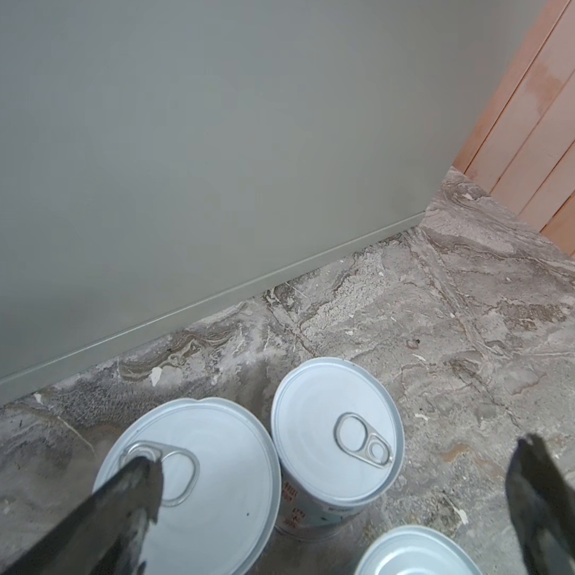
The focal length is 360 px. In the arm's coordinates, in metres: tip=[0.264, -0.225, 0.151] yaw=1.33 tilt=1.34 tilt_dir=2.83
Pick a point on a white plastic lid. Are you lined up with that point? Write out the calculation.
White plastic lid: pixel (210, 533)
Where the gripper would land if lowered straight down: (268, 557)
Error right in the image ≈ -0.025 m
Error up in the image ≈ 0.006 m
Image right, in the arm's axes = (cos(yaw), sin(yaw)) = (cos(1.33), sin(1.33)) = (0.238, 0.971)
Image up, in the arm's axes = (-sin(yaw), cos(yaw)) = (-0.971, 0.238)
Move = error right × image right + error up × image up = -0.025 × (0.238, 0.971) + 0.006 × (-0.971, 0.238) = (-0.012, -0.023) m
Target = tip + move = (0.264, -0.225) + (-0.012, -0.023) = (0.252, -0.248) m
Length of the move = √((-0.012)² + (-0.023)²) = 0.026 m
Lined up (within 0.02 m)? 0.026 ≥ 0.02, so no
